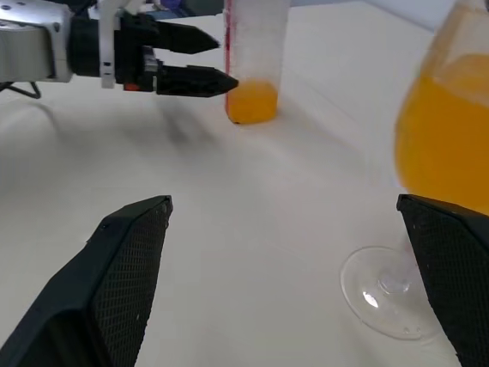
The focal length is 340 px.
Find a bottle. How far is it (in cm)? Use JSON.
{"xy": [256, 3], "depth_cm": 30.2}
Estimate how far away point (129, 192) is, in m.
0.280
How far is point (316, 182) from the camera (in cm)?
30.7
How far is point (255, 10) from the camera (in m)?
0.305
